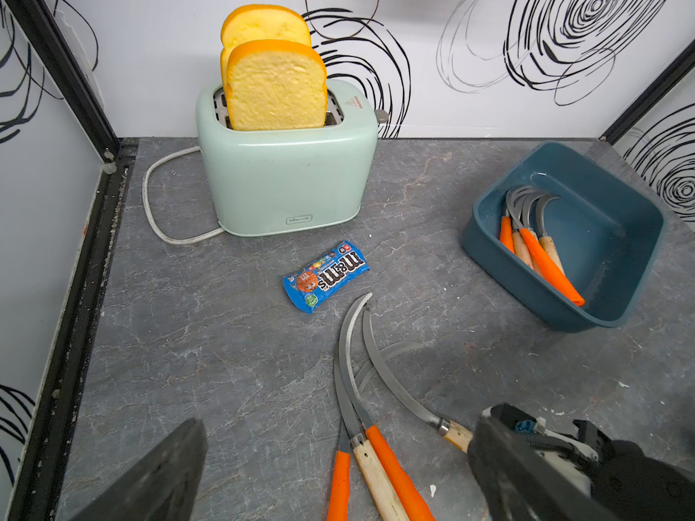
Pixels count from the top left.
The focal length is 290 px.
The spot at pixel (119, 88) is how far from the camera? Measure in centimetres.
=> 48.0 cm.
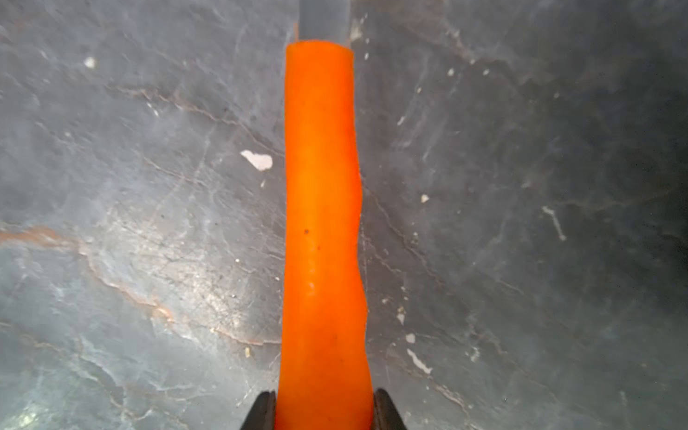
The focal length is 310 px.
The spot at pixel (288, 23) is how far from the camera? Measure in centimetres.
=> 11.0 cm.
